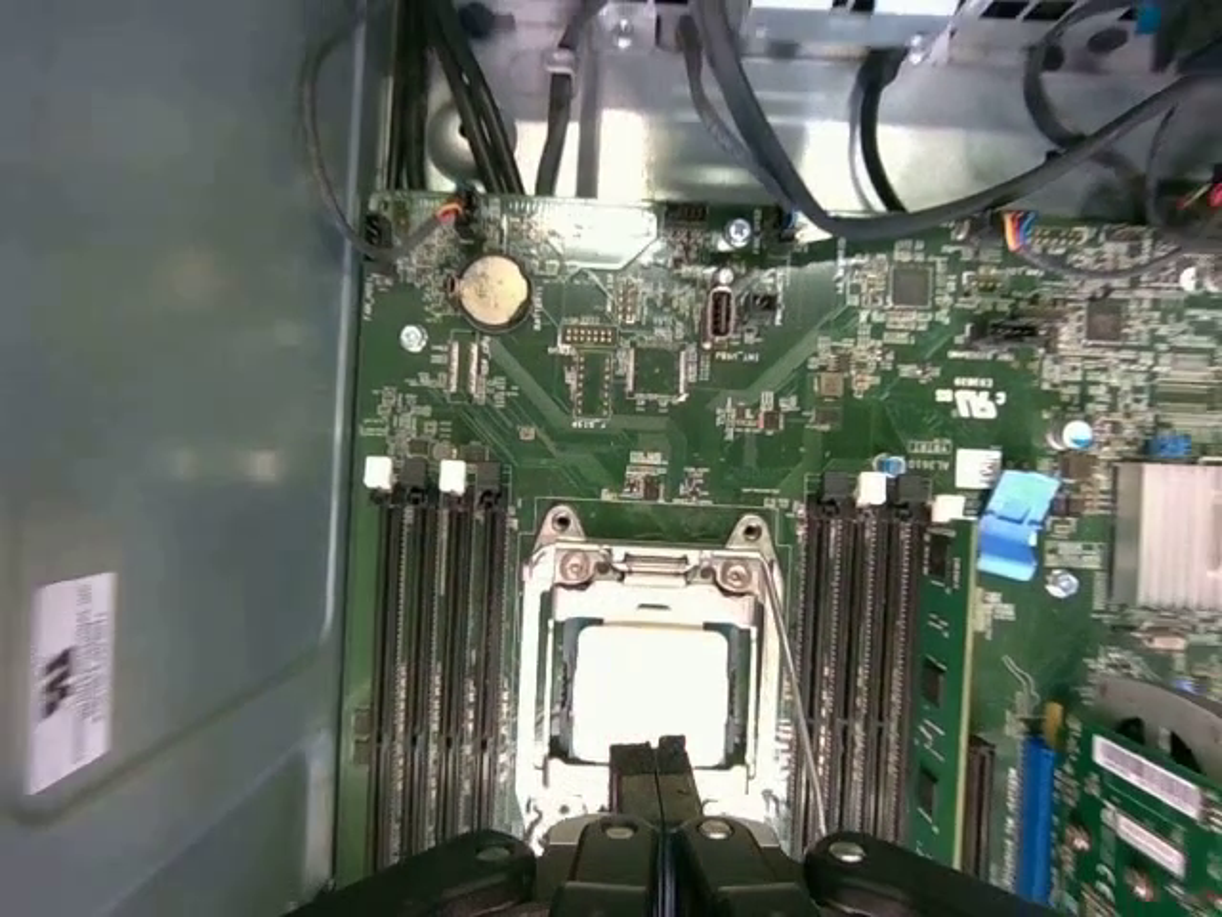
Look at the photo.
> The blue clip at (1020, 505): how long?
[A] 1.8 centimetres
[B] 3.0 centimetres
B
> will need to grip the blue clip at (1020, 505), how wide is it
1.6 centimetres
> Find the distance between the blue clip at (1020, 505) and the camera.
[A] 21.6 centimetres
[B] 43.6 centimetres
A
